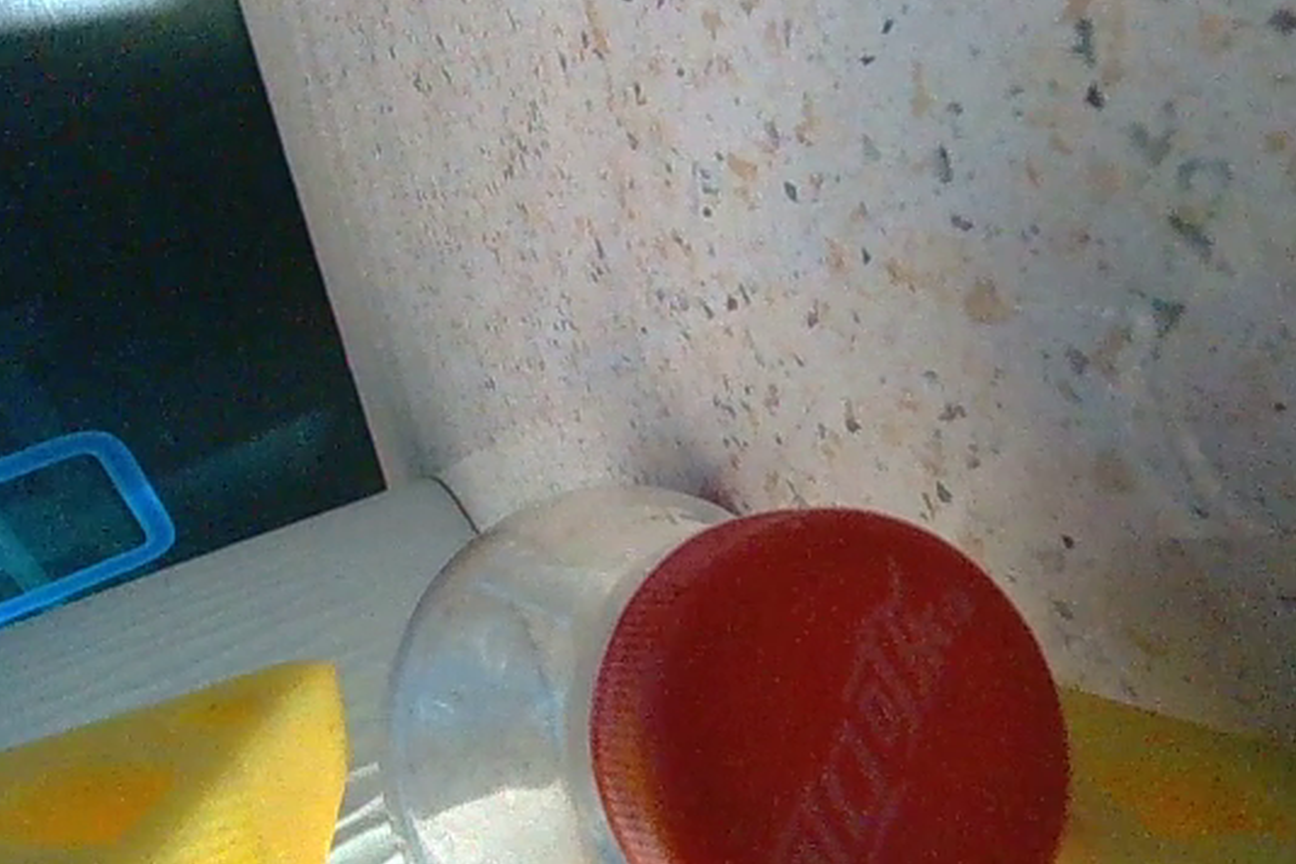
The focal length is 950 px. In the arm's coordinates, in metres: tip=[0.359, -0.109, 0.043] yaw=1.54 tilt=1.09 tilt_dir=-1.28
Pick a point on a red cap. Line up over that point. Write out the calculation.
Red cap: pixel (831, 726)
Going straight down, the gripper lands at: (624, 707)
Gap right in the picture ≈ 0.022 m
Gap up in the picture ≈ 0.034 m
Picture right, in the arm's axes = (cos(yaw), sin(yaw)) = (cos(1.54), sin(1.54)) = (0.031, 1.000)
Picture up, in the arm's axes = (-sin(yaw), cos(yaw)) = (-1.000, 0.031)
Move = gap right * picture right + gap up * picture up = 0.022 * (0.031, 1.000) + 0.034 * (-1.000, 0.031) = (-0.033, 0.023) m
Goal = tip + move = (0.359, -0.109) + (-0.033, 0.023) = (0.326, -0.086) m
Distance to move = sqrt((-0.033)^2 + 0.023^2) = 0.040 m
Already lined up (within 0.02 m)? 0.040 >= 0.02, so no
